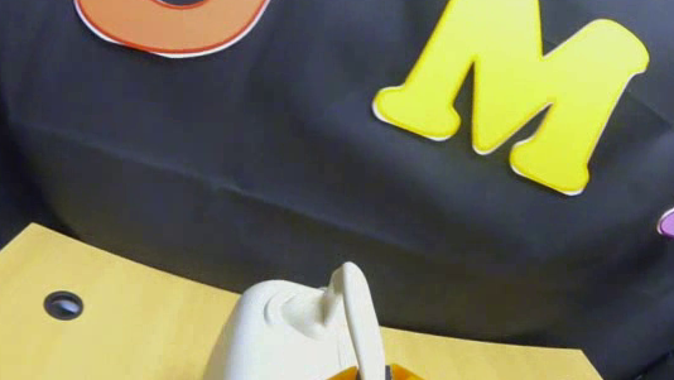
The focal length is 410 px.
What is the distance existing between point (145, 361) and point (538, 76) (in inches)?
24.11

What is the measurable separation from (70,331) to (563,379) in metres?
0.791

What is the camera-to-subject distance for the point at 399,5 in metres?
0.410

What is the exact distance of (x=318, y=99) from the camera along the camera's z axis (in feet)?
1.453

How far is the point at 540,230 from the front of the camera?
1.731 ft

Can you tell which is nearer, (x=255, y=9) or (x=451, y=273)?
(x=255, y=9)

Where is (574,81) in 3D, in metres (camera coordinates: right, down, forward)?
(0.310, -0.167, 0.444)

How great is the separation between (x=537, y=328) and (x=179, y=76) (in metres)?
0.724

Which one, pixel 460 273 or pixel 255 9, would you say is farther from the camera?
pixel 460 273

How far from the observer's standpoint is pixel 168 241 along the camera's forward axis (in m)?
0.503

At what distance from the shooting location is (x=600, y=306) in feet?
1.971

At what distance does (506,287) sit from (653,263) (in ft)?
1.076

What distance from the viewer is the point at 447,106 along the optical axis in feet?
1.490

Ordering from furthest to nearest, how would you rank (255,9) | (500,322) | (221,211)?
(500,322) > (221,211) > (255,9)

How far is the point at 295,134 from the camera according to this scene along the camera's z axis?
0.456m

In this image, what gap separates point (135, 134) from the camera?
437mm

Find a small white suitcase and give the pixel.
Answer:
(265, 364)

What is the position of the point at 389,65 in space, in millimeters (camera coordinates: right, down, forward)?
(57, -163, 435)
